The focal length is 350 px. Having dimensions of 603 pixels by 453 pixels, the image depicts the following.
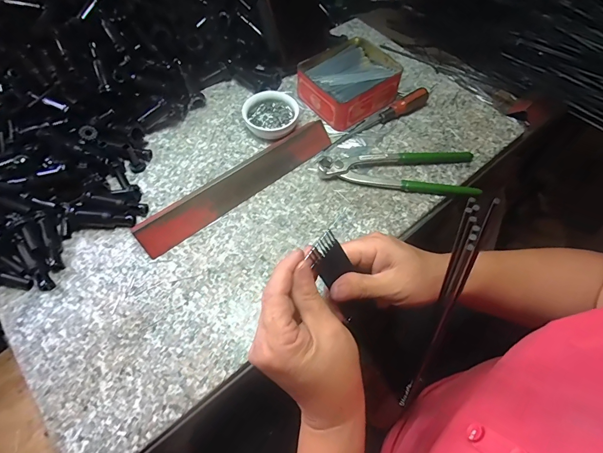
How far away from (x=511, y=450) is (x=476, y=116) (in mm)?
426

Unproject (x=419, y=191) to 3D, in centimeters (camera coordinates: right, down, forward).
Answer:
(14.7, -4.3, 42.1)

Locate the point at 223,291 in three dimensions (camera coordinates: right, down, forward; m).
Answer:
(-0.079, 0.067, 0.362)

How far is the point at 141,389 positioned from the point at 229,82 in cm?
42.1

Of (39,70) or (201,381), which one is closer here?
(201,381)

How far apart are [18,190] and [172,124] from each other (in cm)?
18.8

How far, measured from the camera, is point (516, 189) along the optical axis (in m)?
0.92

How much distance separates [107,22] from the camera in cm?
45.2

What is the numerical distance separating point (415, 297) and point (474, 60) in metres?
0.48

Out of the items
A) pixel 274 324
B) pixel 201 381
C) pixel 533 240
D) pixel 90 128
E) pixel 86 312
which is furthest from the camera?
pixel 533 240

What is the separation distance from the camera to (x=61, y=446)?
11.68 inches

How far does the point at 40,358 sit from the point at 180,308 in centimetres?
12.7

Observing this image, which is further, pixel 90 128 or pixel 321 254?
pixel 90 128

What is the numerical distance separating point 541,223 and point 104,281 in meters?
1.24

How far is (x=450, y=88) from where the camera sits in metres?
0.53

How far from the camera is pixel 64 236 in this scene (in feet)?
1.28

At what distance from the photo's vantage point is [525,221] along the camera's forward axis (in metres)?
1.12

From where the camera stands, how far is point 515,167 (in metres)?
0.85

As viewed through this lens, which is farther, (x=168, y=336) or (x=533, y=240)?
(x=533, y=240)

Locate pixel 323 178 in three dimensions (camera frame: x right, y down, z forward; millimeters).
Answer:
(28, -59, 430)

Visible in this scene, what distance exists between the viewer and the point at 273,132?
45.1 cm

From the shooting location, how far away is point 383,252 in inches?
11.53

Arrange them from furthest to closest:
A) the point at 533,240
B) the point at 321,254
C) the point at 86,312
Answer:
the point at 533,240 → the point at 86,312 → the point at 321,254
